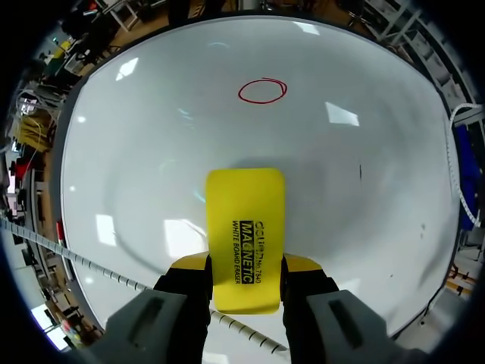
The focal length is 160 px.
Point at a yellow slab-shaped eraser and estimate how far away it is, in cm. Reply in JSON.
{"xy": [245, 199], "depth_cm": 8.8}
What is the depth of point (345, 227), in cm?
11.7
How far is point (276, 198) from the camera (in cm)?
8.9
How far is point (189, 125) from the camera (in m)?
0.127
